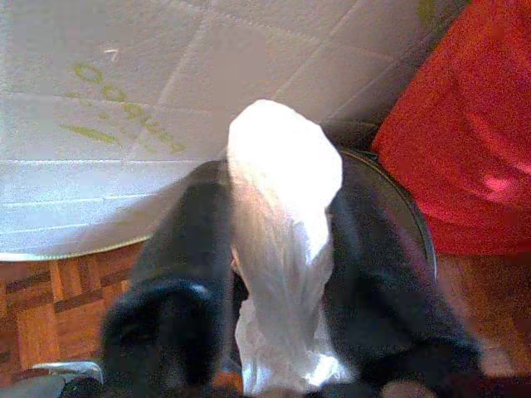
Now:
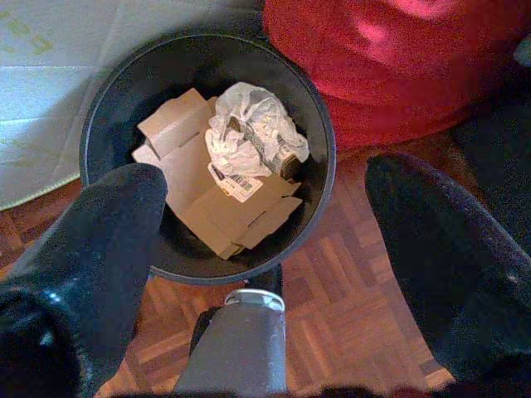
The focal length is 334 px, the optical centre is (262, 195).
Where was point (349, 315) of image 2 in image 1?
out of view
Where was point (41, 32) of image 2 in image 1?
[181, 140]
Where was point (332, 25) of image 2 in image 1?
[456, 172]
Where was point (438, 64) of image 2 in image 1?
out of view
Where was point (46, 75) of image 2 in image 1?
[171, 166]
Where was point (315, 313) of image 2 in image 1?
out of view
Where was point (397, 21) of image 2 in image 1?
[530, 181]
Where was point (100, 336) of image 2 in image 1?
on the gripper
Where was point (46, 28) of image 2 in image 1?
[187, 137]
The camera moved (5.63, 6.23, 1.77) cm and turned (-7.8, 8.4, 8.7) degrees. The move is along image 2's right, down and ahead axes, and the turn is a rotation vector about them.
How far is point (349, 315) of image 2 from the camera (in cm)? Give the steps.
In image 1: out of view, so can't triangulate
Estimated depth ≈ 64.6 cm
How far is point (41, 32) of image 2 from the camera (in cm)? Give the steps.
In image 1: (181, 140)
Lens distortion: small
Corrected for the turn = (181, 140) rotated by (7.8, -8.4, -8.7) degrees = (112, 106)
Shift in y = 106 − 32 = 74 px
Pixels from centre = 106 − 195 = -89 px
Depth = (focal length × move down − pixels from centre × move ahead) / shift = (334 × 6.23 − (-89) × 1.77) / 74 = (2080.82 − (-157.53)) / 74 = 2238.35 / 74 = 30.2 cm
